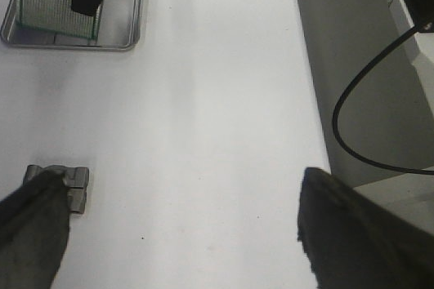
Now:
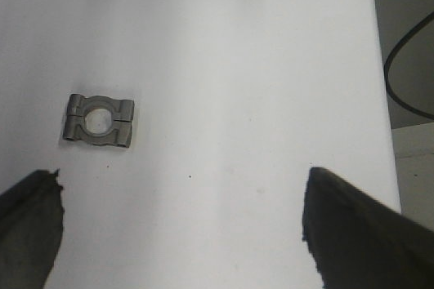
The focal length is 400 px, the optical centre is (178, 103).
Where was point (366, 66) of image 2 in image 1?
[305, 122]
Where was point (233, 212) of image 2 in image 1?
[185, 271]
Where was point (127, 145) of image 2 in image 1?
[81, 211]
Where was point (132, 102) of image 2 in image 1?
[86, 169]
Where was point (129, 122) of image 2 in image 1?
[83, 189]
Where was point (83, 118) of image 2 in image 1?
hidden
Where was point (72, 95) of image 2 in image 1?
[29, 166]
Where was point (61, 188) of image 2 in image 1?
hidden
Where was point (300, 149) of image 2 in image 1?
[247, 204]
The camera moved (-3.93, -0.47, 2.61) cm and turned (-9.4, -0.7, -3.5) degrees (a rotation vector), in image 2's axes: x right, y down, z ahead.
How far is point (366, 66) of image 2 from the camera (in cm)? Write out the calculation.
In image 1: (305, 122)
Lens distortion: small
Without the rotation = (305, 122) rotated by (9.4, 0.7, 3.5) degrees = (312, 64)
Shift in x = 312 - 366 = -54 px
Pixels from centre = 312 - 178 = 134 px
Depth = (focal length · move right - pixels from centre · move ahead) / shift = (400 · (-3.93) - 134 · 2.61) / (-54) = (-1572 - 349.74) / (-54) = -1921.74 / (-54) = 35.6 cm
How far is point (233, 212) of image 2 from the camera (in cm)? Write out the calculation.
In image 1: (185, 271)
Lens distortion: small
Without the rotation = (185, 271) rotated by (9.4, 0.7, 3.5) degrees = (182, 198)
Shift in x = 182 - 233 = -51 px
Pixels from centre = 182 - 178 = 4 px
Depth = (focal length · move right - pixels from centre · move ahead) / shift = (400 · (-3.93) - 4 · 2.61) / (-51) = (-1572 - 10.44) / (-51) = -1582.44 / (-51) = 31.0 cm
